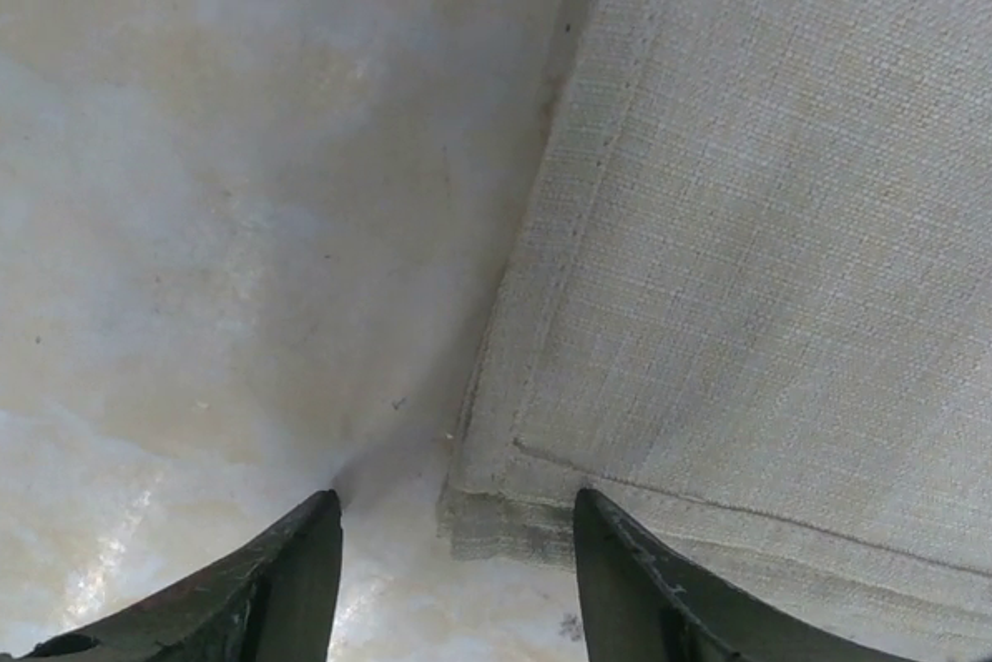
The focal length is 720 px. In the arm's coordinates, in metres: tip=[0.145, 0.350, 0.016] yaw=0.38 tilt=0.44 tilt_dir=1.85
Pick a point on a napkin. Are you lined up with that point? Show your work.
Napkin: pixel (853, 281)
Going straight down, the gripper lands at: (458, 492)
Error right in the image ≈ 0.073 m
Error up in the image ≈ 0.046 m
Image right, in the arm's axes = (cos(yaw), sin(yaw)) = (cos(0.38), sin(0.38)) = (0.929, 0.371)
Image up, in the arm's axes = (-sin(yaw), cos(yaw)) = (-0.371, 0.929)
Move = error right × image right + error up × image up = 0.073 × (0.929, 0.371) + 0.046 × (-0.371, 0.929) = (0.051, 0.070) m
Target = tip + move = (0.145, 0.350) + (0.051, 0.070) = (0.196, 0.420) m
Length of the move = √(0.051² + 0.070²) = 0.087 m
Lined up (within 0.02 m)? 0.087 ≥ 0.02, so no
